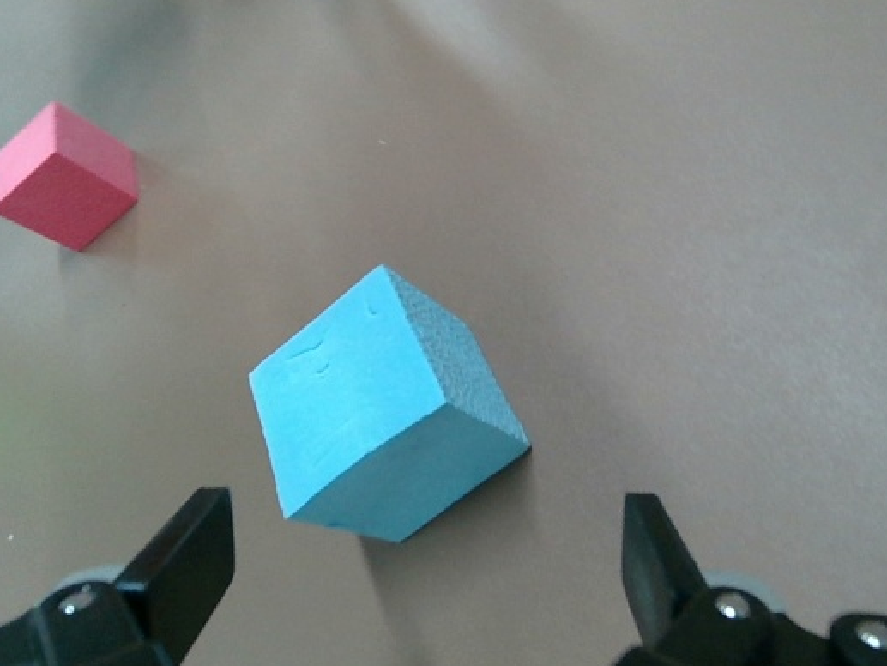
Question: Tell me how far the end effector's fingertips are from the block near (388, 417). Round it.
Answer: 4 cm

